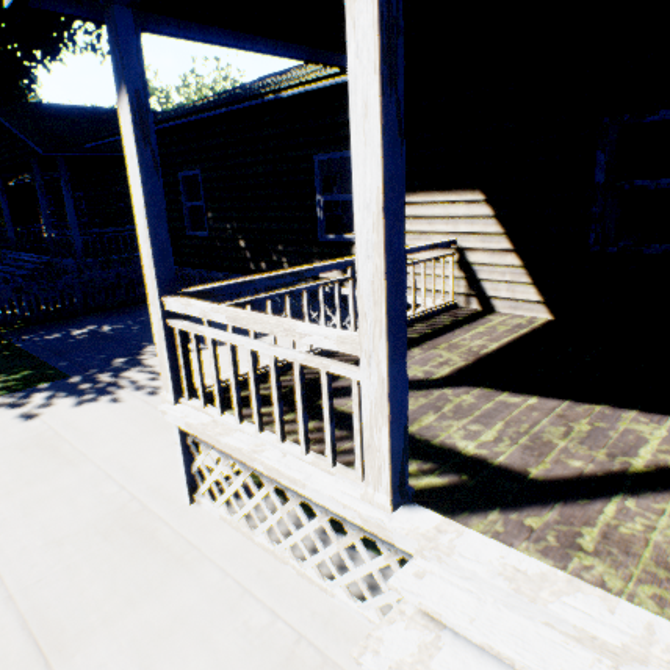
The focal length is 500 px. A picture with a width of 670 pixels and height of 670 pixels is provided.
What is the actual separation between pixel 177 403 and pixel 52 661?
6.74 feet

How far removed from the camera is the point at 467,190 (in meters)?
7.48

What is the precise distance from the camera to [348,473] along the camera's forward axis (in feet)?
10.7

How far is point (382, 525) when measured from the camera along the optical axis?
9.30ft

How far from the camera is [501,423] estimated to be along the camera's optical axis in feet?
13.4

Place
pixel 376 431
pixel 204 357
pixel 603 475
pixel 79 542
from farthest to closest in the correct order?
pixel 204 357 > pixel 79 542 > pixel 603 475 > pixel 376 431

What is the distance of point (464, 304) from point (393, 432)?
5.52 m

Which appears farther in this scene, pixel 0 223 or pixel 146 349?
pixel 0 223

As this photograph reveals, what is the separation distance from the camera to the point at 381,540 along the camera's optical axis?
126 inches

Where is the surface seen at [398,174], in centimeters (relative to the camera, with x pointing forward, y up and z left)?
(250, 80, -32)

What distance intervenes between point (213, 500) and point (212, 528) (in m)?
0.45

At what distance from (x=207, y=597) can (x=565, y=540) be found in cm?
259

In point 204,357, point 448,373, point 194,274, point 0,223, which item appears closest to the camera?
point 448,373

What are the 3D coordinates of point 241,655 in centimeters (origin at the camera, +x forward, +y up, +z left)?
(328, -210, 61)

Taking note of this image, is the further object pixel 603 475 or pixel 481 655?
pixel 603 475

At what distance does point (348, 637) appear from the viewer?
11.0 ft

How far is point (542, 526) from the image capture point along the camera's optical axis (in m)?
2.85

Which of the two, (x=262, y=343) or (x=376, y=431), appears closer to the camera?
(x=376, y=431)

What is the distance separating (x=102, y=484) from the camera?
17.6 ft

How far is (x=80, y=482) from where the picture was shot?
541 cm

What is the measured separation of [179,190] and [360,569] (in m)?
11.8

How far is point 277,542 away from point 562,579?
8.48 ft

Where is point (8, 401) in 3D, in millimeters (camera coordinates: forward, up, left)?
(7797, -1038, 5089)
